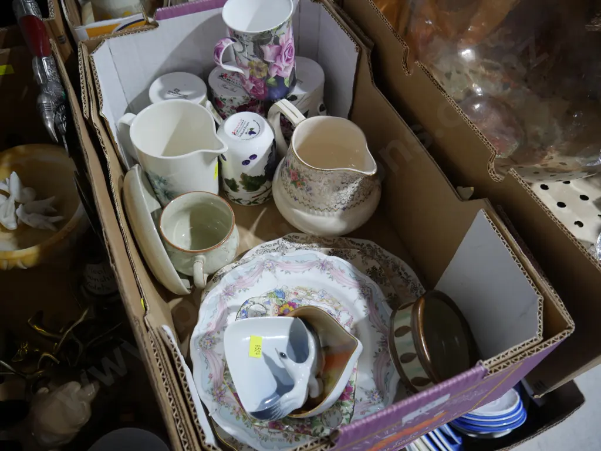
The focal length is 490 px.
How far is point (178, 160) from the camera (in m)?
0.58
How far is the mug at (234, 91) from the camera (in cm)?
68.8
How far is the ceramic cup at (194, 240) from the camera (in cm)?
64.3
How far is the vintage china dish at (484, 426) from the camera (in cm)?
65.9
